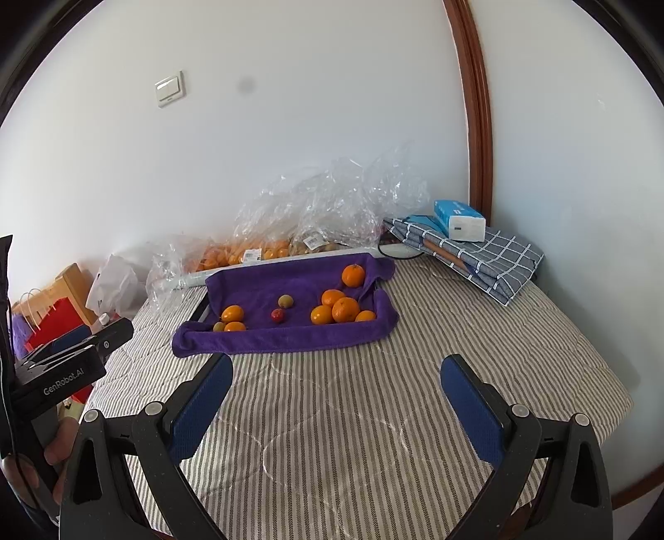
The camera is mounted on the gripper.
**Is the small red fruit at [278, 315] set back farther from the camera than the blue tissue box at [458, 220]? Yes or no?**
no

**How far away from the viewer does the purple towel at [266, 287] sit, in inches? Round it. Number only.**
20

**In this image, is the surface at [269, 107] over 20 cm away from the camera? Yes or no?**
yes

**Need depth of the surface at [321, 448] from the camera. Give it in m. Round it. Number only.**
0.23

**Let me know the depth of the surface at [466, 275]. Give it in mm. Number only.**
420

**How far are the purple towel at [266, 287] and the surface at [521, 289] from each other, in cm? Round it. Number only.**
51

